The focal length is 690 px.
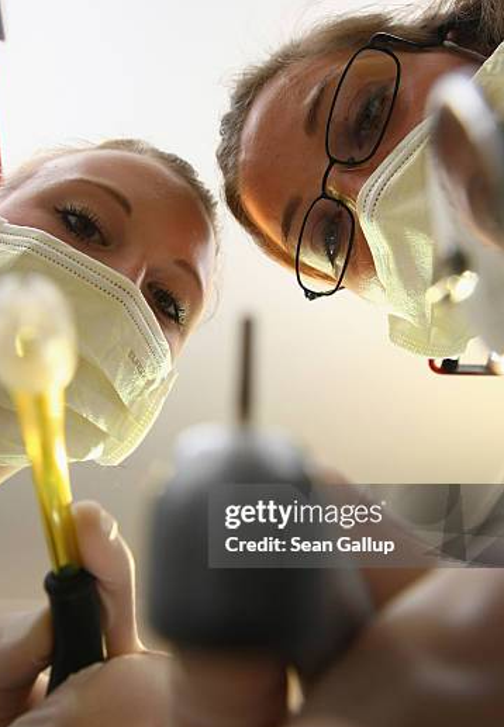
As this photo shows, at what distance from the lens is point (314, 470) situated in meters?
0.21

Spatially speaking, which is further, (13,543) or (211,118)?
(211,118)

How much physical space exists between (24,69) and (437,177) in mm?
407

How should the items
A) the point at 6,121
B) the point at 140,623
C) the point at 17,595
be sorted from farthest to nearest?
the point at 6,121 → the point at 17,595 → the point at 140,623

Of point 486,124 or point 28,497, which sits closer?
point 486,124

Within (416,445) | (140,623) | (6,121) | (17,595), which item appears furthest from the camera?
(6,121)

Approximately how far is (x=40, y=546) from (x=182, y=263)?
22 cm

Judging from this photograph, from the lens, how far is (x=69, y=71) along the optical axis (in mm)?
593

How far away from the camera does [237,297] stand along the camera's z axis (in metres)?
0.49

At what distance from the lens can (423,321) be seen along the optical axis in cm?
46

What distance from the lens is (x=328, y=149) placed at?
20.2 inches

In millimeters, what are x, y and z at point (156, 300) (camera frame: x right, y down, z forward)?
(-62, -41, 452)

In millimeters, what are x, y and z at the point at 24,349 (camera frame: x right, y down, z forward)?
(-73, -4, 223)

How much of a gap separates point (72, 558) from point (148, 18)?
0.50 metres

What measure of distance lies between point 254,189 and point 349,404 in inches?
9.0

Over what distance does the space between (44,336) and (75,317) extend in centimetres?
17

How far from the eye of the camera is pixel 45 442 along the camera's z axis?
0.24 m

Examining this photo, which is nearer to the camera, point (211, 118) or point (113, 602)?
point (113, 602)

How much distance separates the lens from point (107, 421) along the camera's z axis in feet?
1.32

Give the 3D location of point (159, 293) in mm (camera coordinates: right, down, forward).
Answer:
(-60, -46, 450)

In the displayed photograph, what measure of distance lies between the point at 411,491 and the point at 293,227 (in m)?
0.29

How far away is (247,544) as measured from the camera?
0.68 feet

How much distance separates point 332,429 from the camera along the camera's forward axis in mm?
333
